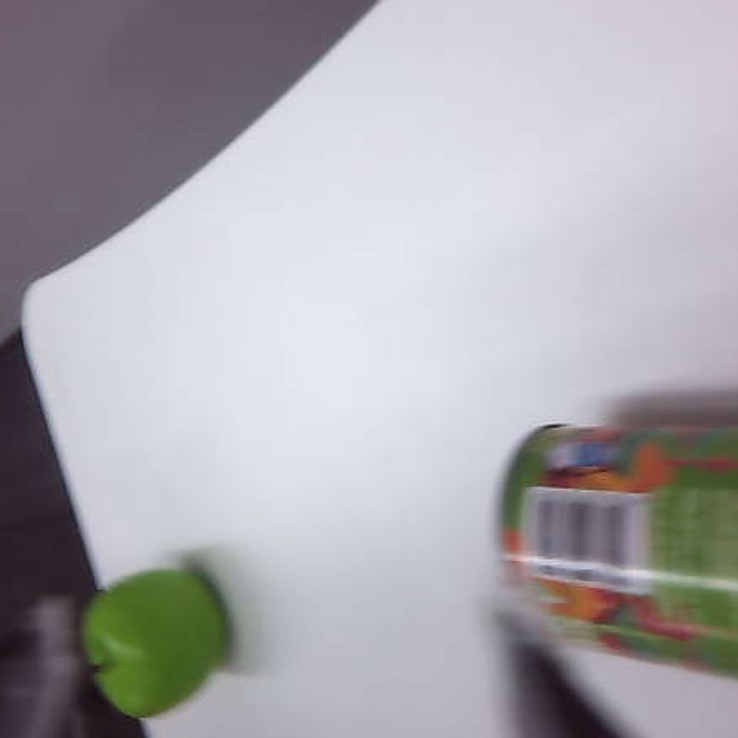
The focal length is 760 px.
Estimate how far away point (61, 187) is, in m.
1.244
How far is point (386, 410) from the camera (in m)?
0.345
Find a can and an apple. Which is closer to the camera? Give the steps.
Can: at (695, 563), depth ≈ 18.3 cm
Apple: at (155, 639), depth ≈ 42.5 cm
Depths: 18.3 < 42.5
Closer: can
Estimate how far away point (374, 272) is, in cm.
33.7
